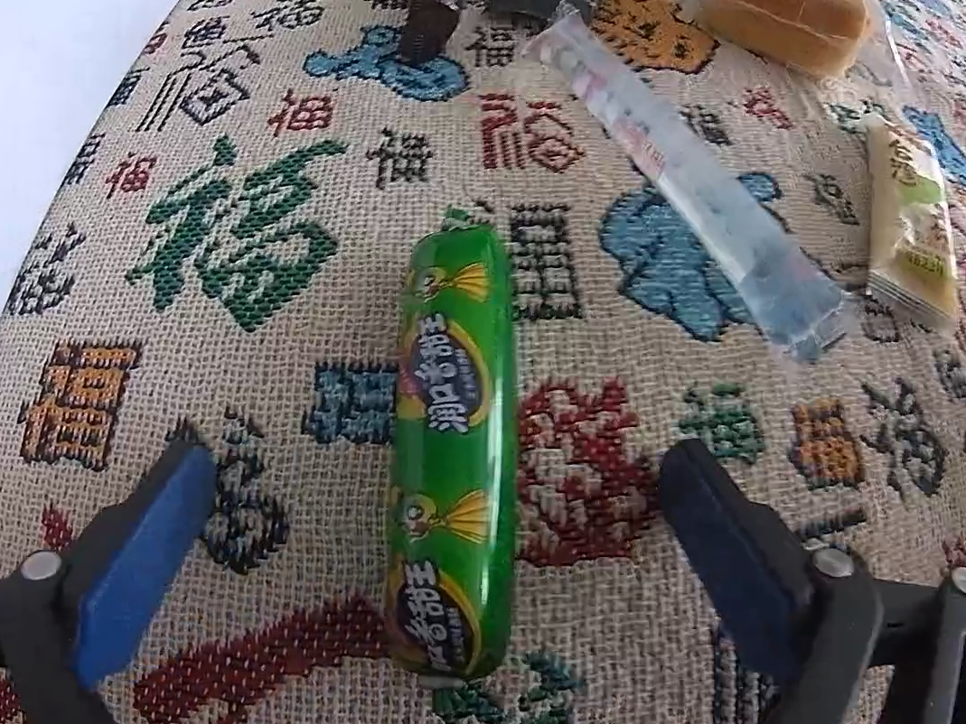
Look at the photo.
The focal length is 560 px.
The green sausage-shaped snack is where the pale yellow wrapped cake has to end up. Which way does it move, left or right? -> Left.
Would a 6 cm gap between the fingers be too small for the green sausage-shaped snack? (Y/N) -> N.
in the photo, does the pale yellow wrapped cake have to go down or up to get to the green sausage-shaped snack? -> Down.
